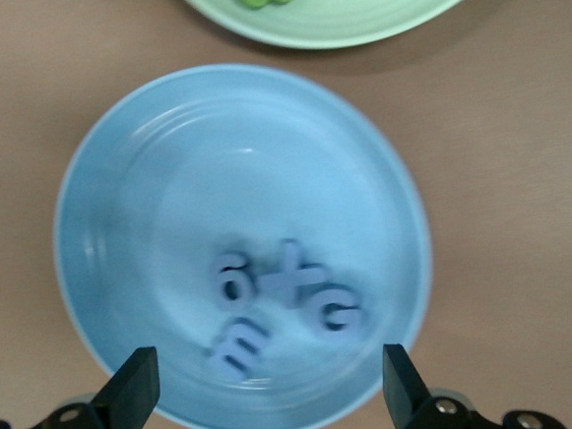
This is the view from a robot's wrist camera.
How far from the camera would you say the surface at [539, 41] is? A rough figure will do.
18 centimetres
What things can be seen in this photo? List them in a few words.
blue plate, small blue characters, part of a green plate, gripper jaws
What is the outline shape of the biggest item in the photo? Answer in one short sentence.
It is round.
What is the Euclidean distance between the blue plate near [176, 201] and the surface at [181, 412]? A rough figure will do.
12 centimetres
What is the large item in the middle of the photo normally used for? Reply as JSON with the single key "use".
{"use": "serving or holding food"}
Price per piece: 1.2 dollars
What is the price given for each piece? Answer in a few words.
1.2 dollars
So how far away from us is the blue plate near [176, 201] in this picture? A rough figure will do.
22 centimetres
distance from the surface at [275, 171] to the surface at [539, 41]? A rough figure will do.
15 centimetres
